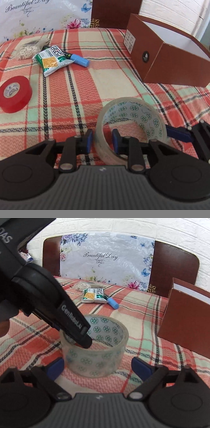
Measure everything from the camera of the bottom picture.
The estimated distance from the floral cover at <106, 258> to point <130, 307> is 301 mm.
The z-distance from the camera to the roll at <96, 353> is 116 mm.
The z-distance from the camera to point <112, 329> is 179 mm.
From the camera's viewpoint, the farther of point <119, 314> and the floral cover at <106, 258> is the floral cover at <106, 258>.
